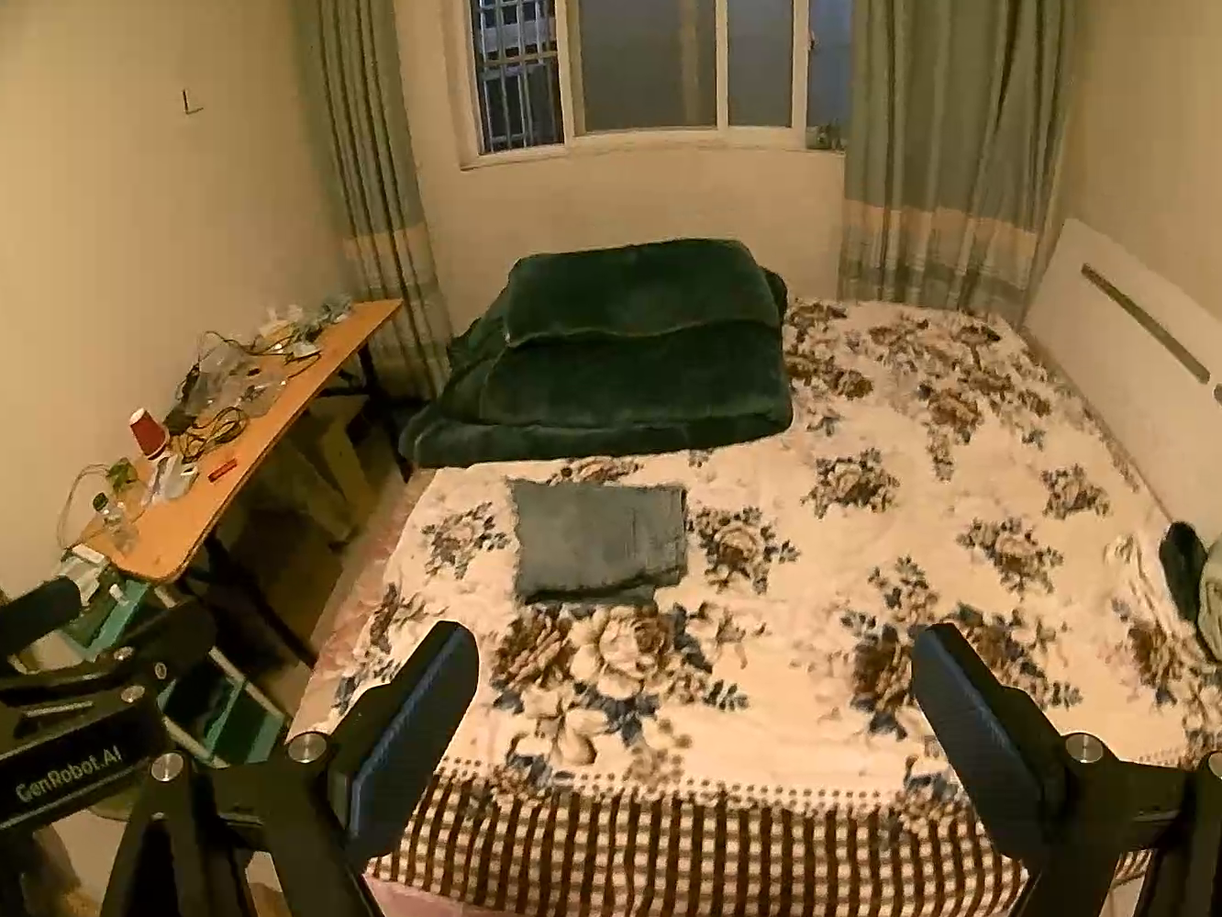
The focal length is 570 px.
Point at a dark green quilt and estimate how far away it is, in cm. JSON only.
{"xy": [593, 352], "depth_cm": 138.4}
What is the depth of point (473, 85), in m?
1.78
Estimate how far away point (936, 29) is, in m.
1.37
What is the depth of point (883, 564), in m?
1.04
